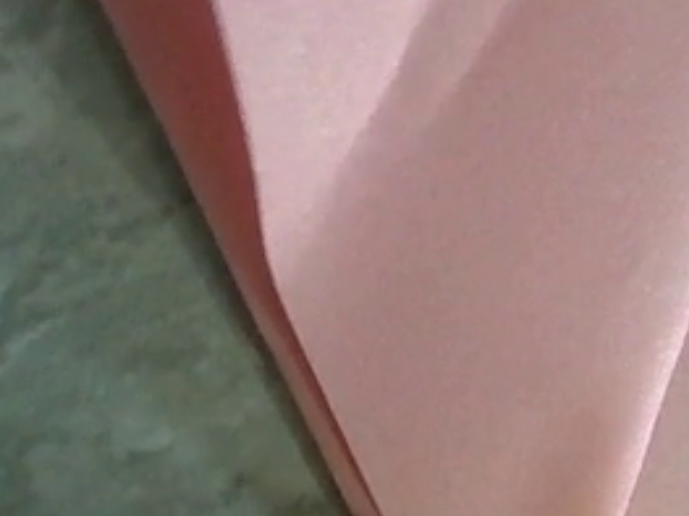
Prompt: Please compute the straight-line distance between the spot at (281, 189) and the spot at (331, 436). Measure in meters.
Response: 0.020 m

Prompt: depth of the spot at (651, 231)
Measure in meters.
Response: 0.090 m

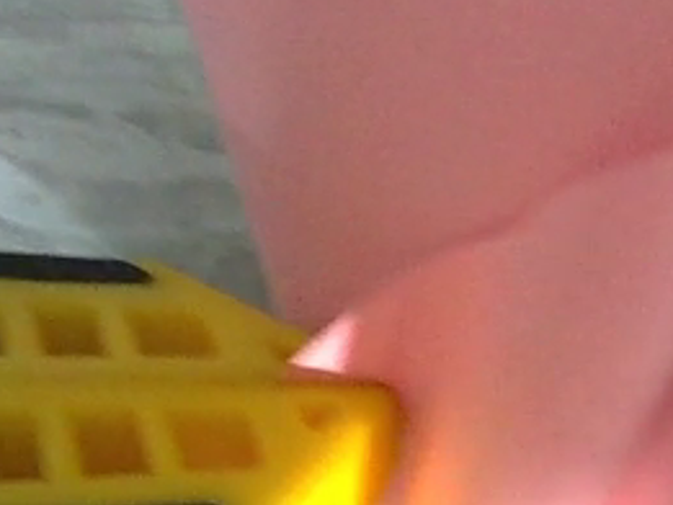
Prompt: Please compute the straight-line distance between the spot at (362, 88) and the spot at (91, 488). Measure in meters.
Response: 0.059 m

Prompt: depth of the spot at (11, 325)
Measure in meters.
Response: 0.122 m

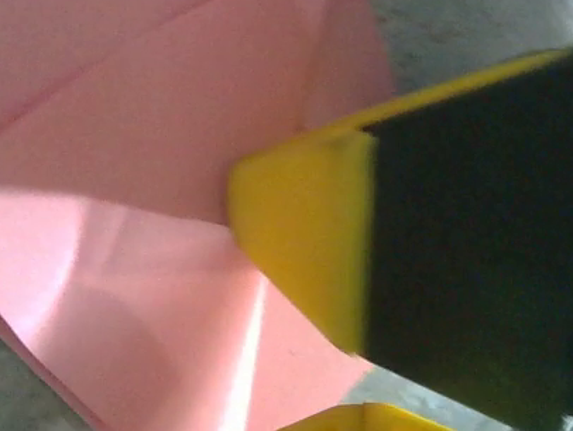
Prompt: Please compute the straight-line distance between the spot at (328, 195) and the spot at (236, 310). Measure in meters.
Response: 0.046 m

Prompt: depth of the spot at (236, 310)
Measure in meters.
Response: 0.117 m

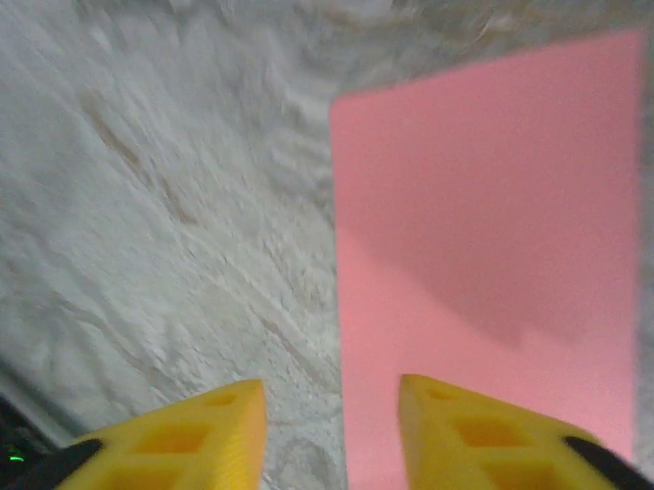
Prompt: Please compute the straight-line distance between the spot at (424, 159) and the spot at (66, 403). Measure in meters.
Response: 0.312 m

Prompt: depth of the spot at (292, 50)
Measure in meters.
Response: 0.159 m

